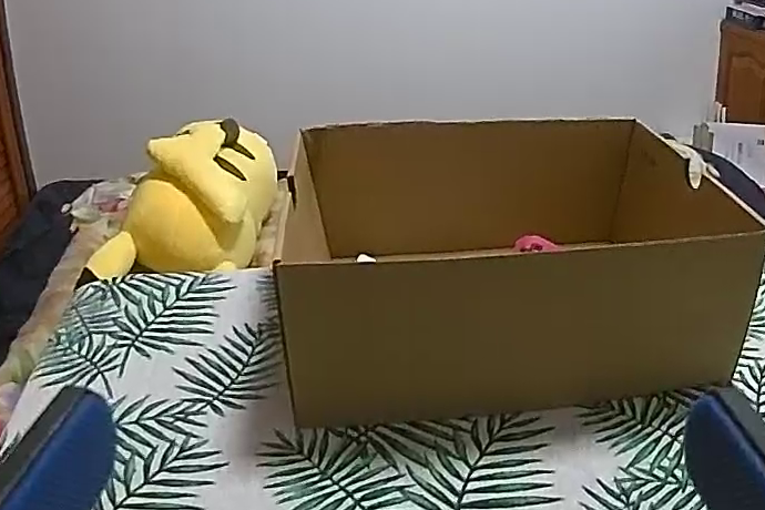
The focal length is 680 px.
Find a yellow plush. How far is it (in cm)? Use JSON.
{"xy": [196, 215], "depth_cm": 104.1}
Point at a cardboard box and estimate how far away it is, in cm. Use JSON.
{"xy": [455, 320], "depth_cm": 38.7}
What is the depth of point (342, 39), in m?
2.17
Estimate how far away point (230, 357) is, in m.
0.49
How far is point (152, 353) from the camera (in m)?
0.49
